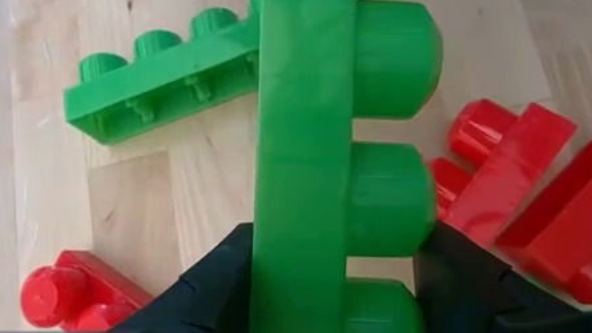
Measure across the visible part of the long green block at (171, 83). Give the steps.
Real span: about 4.3 cm
Edges: (151, 31), (183, 115)
Span in pixels = sqrt((183 - 151)^2 + (115 - 31)^2) = 90 px
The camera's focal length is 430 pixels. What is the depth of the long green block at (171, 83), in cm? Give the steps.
Depth = focal length * real span / span in pixels = 430 * 4.3 / 90 = 20.5 cm
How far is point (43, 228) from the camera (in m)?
0.234
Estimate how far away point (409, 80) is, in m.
0.089
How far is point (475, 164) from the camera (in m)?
0.180
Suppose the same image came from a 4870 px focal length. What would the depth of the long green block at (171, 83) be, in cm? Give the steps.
Depth = focal length * real span / span in pixels = 4870 * 4.3 / 90 = 232.7 cm
